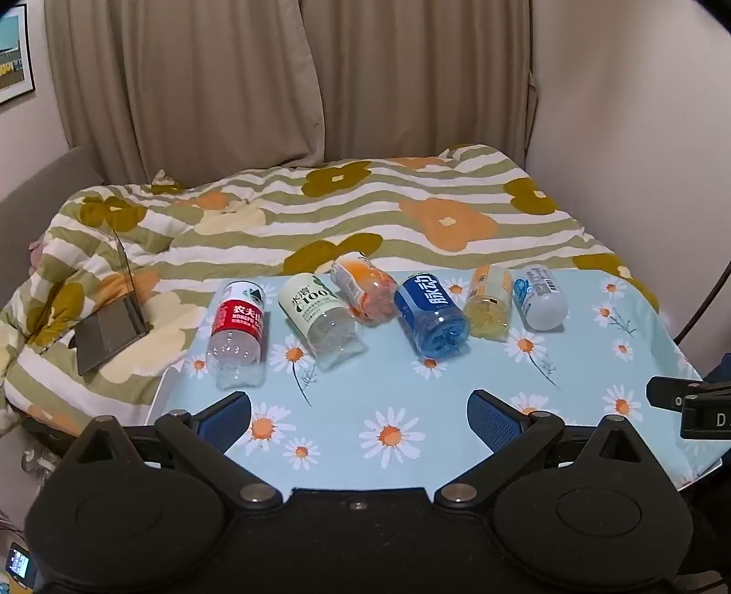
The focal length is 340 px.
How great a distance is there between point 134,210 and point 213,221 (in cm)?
30.2

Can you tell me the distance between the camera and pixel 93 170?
1.183 metres

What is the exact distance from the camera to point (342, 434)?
32.3 centimetres

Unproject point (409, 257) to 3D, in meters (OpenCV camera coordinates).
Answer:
(0.118, -0.136, 0.776)

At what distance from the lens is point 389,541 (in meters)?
0.049

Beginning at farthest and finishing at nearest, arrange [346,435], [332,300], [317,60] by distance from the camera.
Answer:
[317,60] → [332,300] → [346,435]

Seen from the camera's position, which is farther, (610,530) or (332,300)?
(332,300)

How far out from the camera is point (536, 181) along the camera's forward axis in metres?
1.292

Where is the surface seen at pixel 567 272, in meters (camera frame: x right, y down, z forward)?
(0.347, -0.074, 0.485)

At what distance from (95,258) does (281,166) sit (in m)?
0.863

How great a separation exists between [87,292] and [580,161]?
170.2 centimetres

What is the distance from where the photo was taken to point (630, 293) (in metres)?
0.419

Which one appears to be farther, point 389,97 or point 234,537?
point 389,97

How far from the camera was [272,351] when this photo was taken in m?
0.404

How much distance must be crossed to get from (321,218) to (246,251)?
251 mm

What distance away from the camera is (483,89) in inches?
48.72

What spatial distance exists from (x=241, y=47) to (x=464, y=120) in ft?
3.481

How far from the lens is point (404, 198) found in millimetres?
982

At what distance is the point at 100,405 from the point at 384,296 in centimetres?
68.6

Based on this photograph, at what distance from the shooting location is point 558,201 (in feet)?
3.800

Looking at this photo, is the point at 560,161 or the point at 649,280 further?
the point at 560,161

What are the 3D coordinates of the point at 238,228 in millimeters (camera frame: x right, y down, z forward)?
(-360, -266, 961)

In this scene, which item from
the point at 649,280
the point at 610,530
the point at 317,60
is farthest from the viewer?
the point at 317,60
